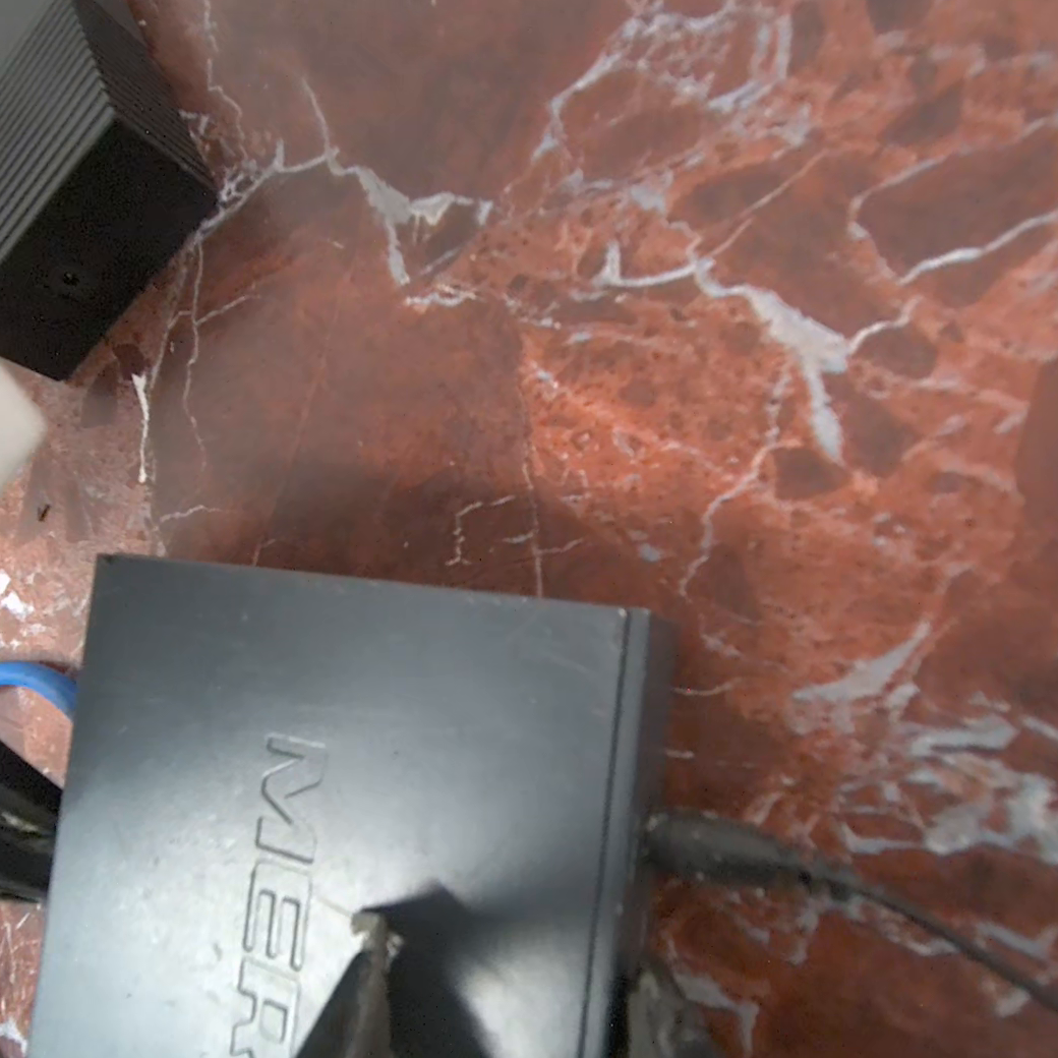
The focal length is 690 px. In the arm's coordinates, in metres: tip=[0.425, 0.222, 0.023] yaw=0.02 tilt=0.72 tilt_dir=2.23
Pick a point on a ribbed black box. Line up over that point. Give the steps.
Ribbed black box: pixel (55, 165)
Spot straight below the gripper: (488, 985)
Error right in the image: about -0.102 m
Error up in the image: about 0.142 m
Image right, in the arm's axes = (cos(yaw), sin(yaw)) = (cos(0.02), sin(0.02)) = (1.000, 0.020)
Image up, in the arm's axes = (-sin(yaw), cos(yaw)) = (-0.020, 1.000)
Move = error right * image right + error up * image up = -0.102 * (1.000, 0.020) + 0.142 * (-0.020, 1.000) = (-0.105, 0.140) m
Target = tip + move = (0.425, 0.222) + (-0.105, 0.140) = (0.320, 0.362) m
Distance to move = sqrt((-0.105)^2 + 0.140^2) = 0.175 m
Lined up before the move (within 0.02 m)? 0.175 >= 0.02, so no
